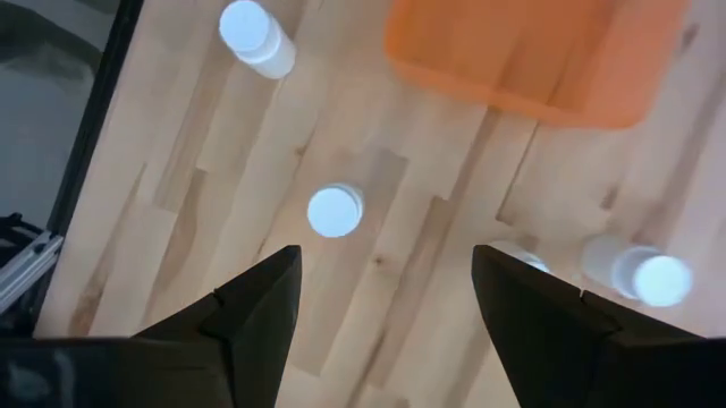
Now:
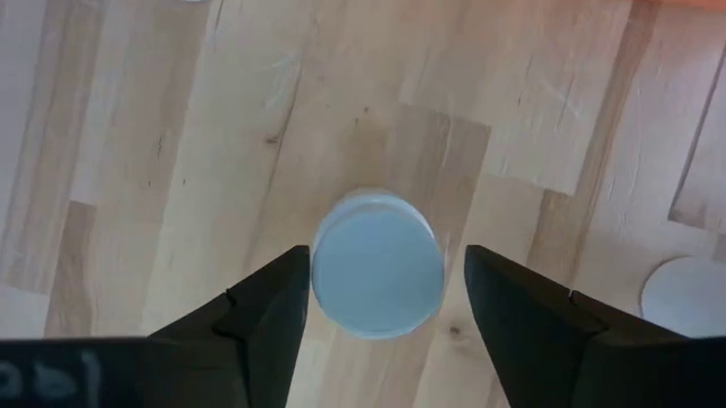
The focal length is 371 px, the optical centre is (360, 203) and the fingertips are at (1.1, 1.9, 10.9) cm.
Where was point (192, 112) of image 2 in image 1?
[261, 134]
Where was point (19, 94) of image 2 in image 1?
[179, 112]
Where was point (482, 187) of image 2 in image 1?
[401, 190]
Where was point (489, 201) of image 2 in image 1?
[404, 197]
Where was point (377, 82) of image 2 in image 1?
[354, 130]
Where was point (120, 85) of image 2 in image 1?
[228, 115]
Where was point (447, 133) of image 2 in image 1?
[386, 160]
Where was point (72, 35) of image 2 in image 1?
[209, 87]
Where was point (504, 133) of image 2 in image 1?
[416, 163]
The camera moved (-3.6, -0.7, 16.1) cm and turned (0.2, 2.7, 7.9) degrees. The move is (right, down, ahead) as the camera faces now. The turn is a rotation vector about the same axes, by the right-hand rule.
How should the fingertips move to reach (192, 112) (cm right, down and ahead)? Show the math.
Same point in image 1: (261, 134)
Lens distortion: small
Corrected for the turn = (261, 134) rotated by (-0.2, -2.7, -7.9) degrees = (234, 150)
Parallax in x = 234 - 192 = 42 px
Pixels from centre = 234 - 360 = -126 px
Depth = (focal length * move right - pixels from centre * move ahead) / parallax = (371 * (-3.6) - (-126) * 16.1) / 42 = (-1335.6 - (-2028.6)) / 42 = 693 / 42 = 16.5 cm
Right of the camera = (x - centre x) * depth / focal length = (192 - 360) * 16.5 / 371 = -7.5 cm
Down from the camera = (y - centre y) * depth / focal length = (112 - 203) * 16.5 / 371 = -4.0 cm
Offset = (right, down, depth) - fingertips = (-7.5, -4.0, 16.5) - (1.1, 1.9, 10.9) = (-8.6, -5.9, 5.6) cm
Would closing now pinch that exact spot? no
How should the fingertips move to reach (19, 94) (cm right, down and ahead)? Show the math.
Same point in image 1: (179, 112)
Lens distortion: small
Corrected for the turn = (179, 112) rotated by (-0.2, -2.7, -7.9) degrees = (146, 139)
Parallax in x = 146 - 19 = 127 px
Pixels from centre = 146 - 360 = -214 px
Depth = (focal length * move right - pixels from centre * move ahead) / parallax = (371 * (-3.6) - (-214) * 16.1) / 127 = (-1335.6 - (-3445.4)) / 127 = 2109.8 / 127 = 16.6 cm
Right of the camera = (x - centre x) * depth / focal length = (19 - 360) * 16.6 / 371 = -15.3 cm
Down from the camera = (y - centre y) * depth / focal length = (94 - 203) * 16.6 / 371 = -4.9 cm
Offset = (right, down, depth) - fingertips = (-15.3, -4.9, 16.6) - (1.1, 1.9, 10.9) = (-16.4, -6.8, 5.7) cm
Would closing now pinch that exact spot? no
